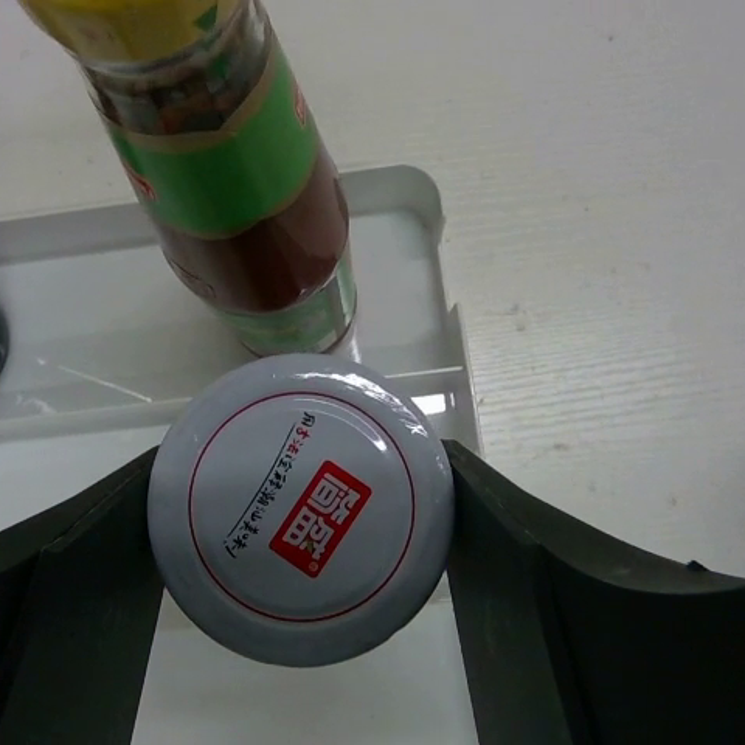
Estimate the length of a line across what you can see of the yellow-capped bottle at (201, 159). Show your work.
Real span ~ 3.8 cm
Edge pixels: (138, 195), (304, 101)
Span in pixels = sqrt((304 - 138)**2 + (195 - 101)**2) = 191 px
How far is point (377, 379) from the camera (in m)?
0.121
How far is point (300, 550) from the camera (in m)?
0.115
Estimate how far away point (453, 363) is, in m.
0.249
